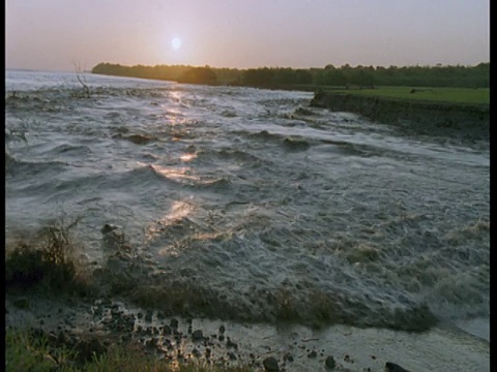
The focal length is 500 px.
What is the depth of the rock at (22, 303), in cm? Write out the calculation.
Edges: (13, 303), (29, 303)
Physical size ≈ 19.1 cm
Apparent size = 29 - 13 = 16 px
Depth = focal length × physical size / apparent size = 500 × 19.1 / 16 = 596.9 cm
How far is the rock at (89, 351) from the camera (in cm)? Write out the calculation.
Edges: (76, 358), (106, 348)
Physical size ≈ 31.4 cm
Apparent size = √((106 - 76)² + (358 - 348)²) = 32 px
Depth = focal length × physical size / apparent size = 500 × 31.4 / 32 = 490.6 cm
